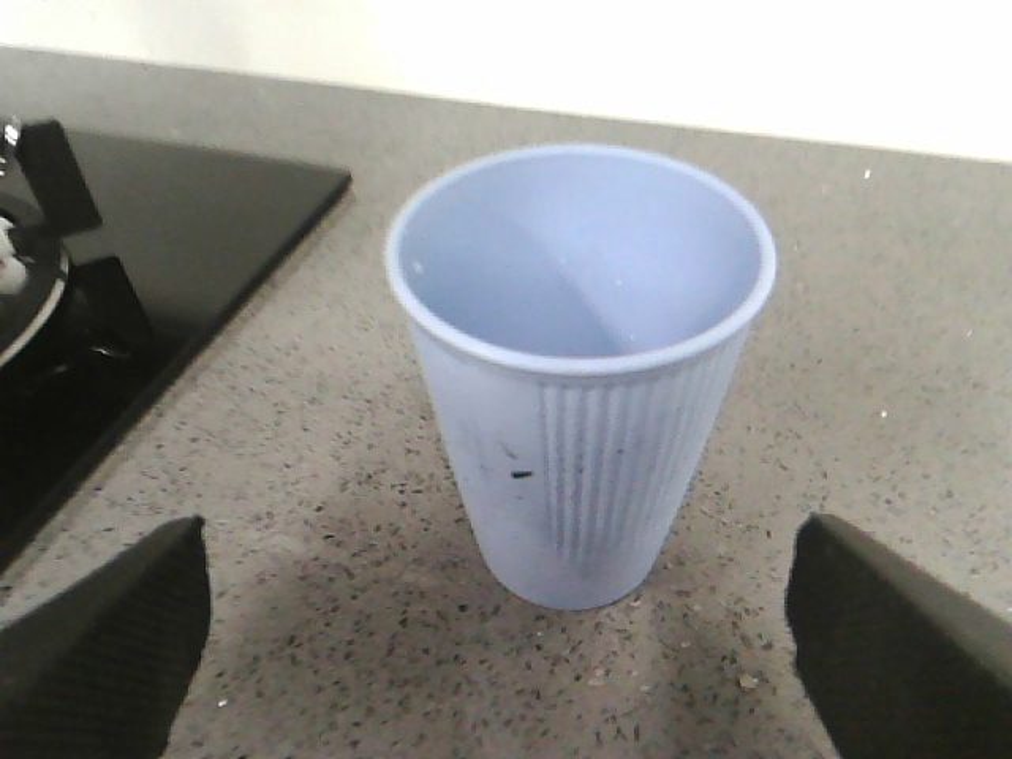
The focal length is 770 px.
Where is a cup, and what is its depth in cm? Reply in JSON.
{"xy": [581, 285], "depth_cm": 20.7}
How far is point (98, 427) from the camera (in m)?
0.272
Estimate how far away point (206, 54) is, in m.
0.509
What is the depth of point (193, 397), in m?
0.292
